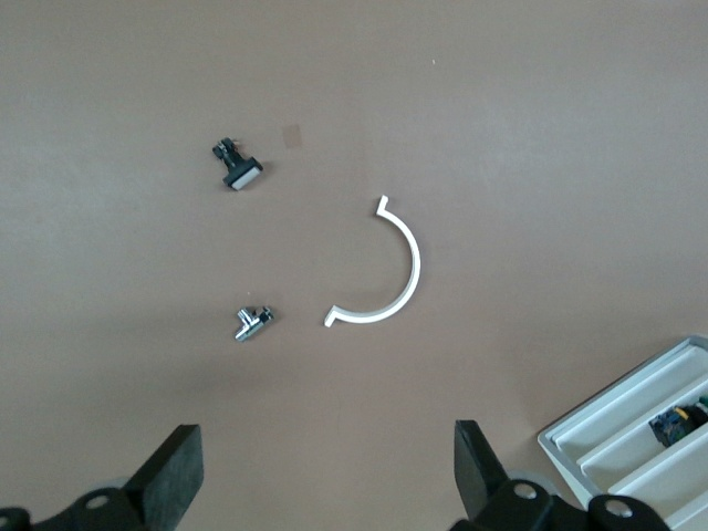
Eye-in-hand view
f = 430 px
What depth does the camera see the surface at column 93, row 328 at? That's 59.9 cm.
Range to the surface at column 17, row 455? Maybe 61.7 cm.
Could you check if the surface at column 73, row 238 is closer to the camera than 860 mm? Yes
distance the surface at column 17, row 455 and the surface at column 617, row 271 They're about 90.8 cm apart.
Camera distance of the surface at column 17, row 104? About 55.9 cm from the camera.
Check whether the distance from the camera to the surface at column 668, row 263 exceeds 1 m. No
